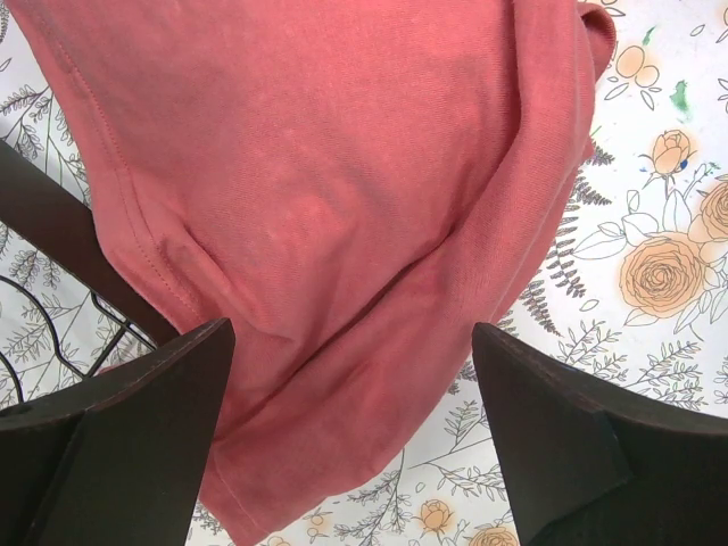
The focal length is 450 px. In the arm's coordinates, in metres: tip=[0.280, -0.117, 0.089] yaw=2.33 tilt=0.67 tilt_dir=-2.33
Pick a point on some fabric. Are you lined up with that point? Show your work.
Fabric: pixel (393, 147)
Going straight down, the gripper lands at: (356, 302)
Error right in the image ≈ 0.014 m
Error up in the image ≈ 0.061 m
Image right, in the arm's axes = (cos(yaw), sin(yaw)) = (cos(2.33), sin(2.33)) = (-0.688, 0.725)
Image up, in the arm's axes = (-sin(yaw), cos(yaw)) = (-0.725, -0.688)
Move = error right × image right + error up × image up = 0.014 × (-0.688, 0.725) + 0.061 × (-0.725, -0.688) = (-0.054, -0.032) m
Target = tip + move = (0.280, -0.117) + (-0.054, -0.032) = (0.226, -0.149) m
Distance to move = √((-0.054)² + (-0.032)²) = 0.063 m
Lined up (within 0.02 m)? 0.063 ≥ 0.02, so no
